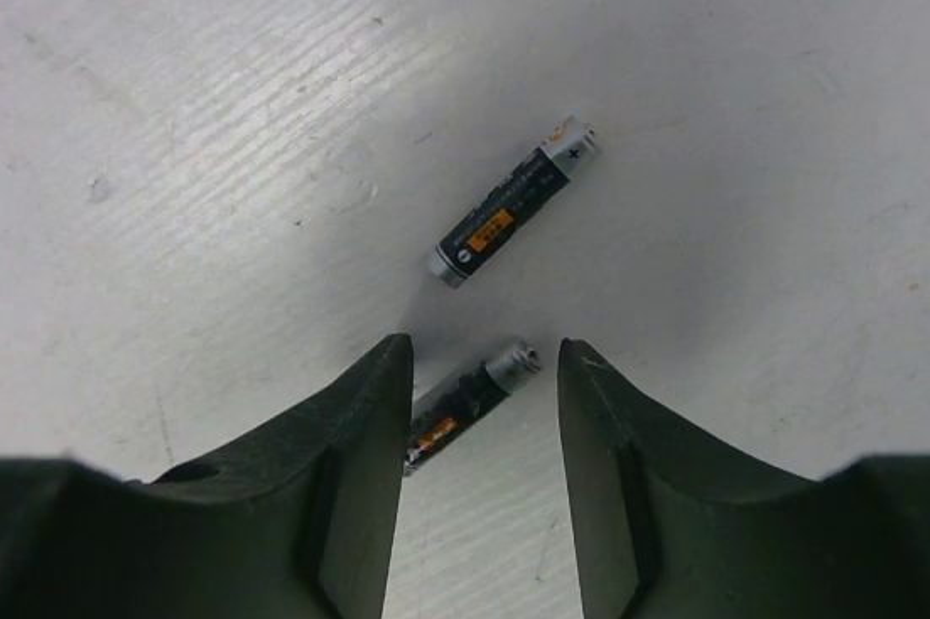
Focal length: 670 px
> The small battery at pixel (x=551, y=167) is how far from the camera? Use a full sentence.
The small battery at pixel (x=551, y=167) sits 13.0 centimeters from the camera.
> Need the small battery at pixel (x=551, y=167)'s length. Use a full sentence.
Based on the photo, the length of the small battery at pixel (x=551, y=167) is estimated at 4.3 centimeters.
